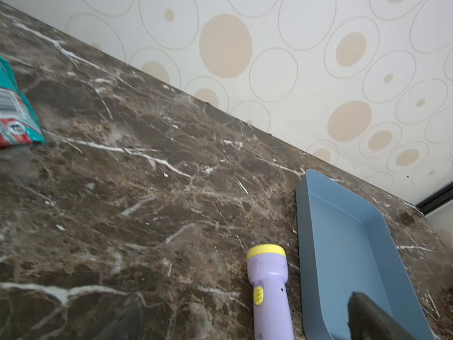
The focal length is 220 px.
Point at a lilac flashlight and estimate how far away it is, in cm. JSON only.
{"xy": [268, 302], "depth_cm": 21.0}
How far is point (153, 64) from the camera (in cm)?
44.2
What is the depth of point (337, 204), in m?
0.439
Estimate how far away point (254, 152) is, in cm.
42.6
